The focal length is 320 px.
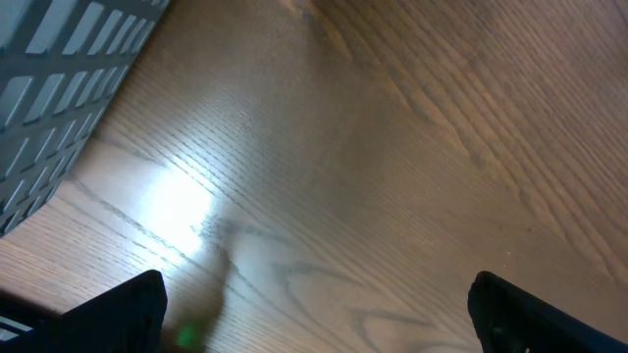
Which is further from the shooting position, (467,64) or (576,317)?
(576,317)

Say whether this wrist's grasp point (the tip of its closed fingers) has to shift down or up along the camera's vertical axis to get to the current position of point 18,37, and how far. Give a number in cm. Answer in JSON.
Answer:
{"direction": "up", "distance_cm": 8.4}

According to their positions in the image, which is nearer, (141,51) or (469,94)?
(141,51)

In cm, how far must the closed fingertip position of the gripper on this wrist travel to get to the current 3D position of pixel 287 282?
27.4

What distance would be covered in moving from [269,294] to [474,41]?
13.19 inches

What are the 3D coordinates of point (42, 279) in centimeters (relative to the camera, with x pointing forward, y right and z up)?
(31.7, -27.5, -10.3)

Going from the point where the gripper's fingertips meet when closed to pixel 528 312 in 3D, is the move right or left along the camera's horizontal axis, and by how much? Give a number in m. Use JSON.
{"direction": "right", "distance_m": 0.047}

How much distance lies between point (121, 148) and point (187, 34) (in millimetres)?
119

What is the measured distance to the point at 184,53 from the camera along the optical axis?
0.271 meters

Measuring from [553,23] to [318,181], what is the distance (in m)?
0.276

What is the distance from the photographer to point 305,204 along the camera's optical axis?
0.328m

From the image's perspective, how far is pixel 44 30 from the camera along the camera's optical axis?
4.95 inches

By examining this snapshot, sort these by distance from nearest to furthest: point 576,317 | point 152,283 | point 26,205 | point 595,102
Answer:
point 152,283 < point 26,205 < point 595,102 < point 576,317

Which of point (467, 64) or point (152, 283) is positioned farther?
point (467, 64)

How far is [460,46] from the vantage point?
0.301 meters

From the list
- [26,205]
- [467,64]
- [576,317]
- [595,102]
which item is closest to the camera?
[26,205]

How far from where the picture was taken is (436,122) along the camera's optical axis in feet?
1.050

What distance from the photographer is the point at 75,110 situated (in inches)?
8.09

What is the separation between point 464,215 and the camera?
0.357 m

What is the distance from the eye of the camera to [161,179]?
11.87 inches

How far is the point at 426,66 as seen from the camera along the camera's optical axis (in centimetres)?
30.2

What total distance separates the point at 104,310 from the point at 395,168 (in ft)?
0.959

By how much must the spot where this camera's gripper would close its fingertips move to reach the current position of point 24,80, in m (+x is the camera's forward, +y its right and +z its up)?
(0.038, -0.122, 0.074)

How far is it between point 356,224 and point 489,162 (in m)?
0.157

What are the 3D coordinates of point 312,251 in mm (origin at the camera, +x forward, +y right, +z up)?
(346, -4, -81)

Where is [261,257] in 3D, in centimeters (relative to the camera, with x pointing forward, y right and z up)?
(34.0, -5.8, -8.6)

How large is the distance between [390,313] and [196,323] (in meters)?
0.226
